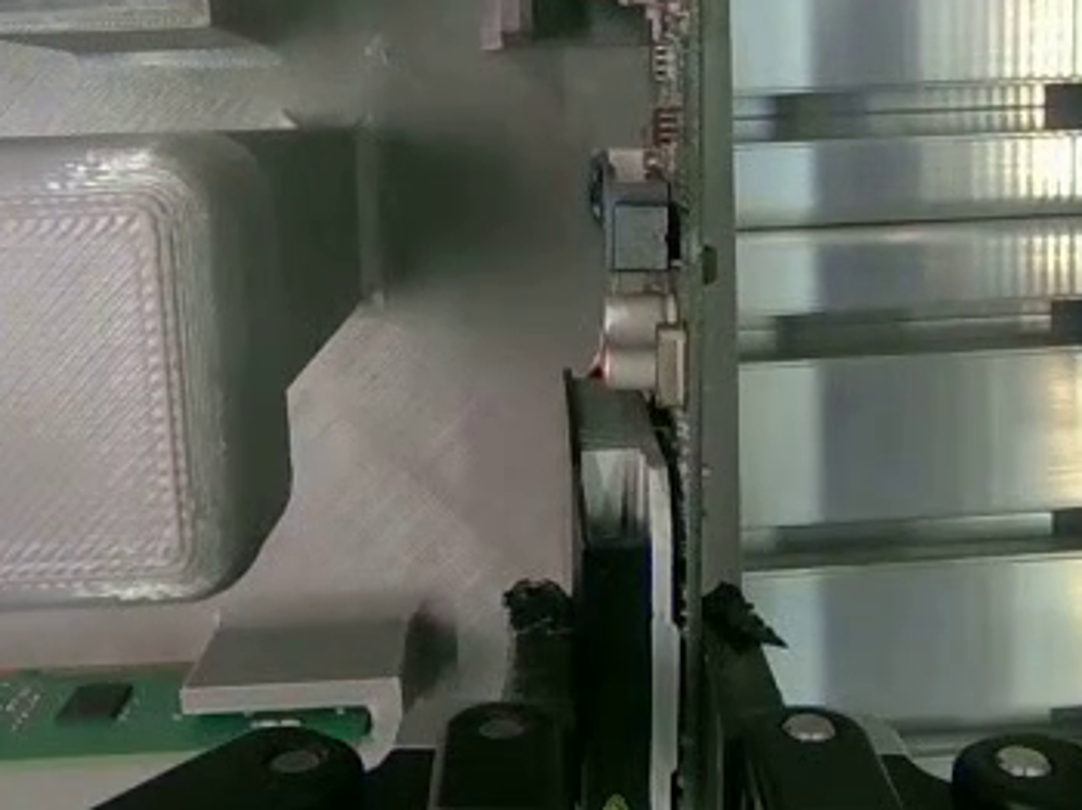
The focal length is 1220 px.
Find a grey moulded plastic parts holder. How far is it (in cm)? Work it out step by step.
Location: (38, 344)
Endpoints: (50, 141), (71, 601)
Size in pixels = √((71 - 50)² + (601 - 141)²) = 460 px
Physical size ≈ 2.8 cm
Distance = focal length · physical size / size in pixels = 1220 · 2.8 / 460 = 7.4 cm
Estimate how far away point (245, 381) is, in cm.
7.6
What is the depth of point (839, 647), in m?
0.23
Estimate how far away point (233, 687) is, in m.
0.20
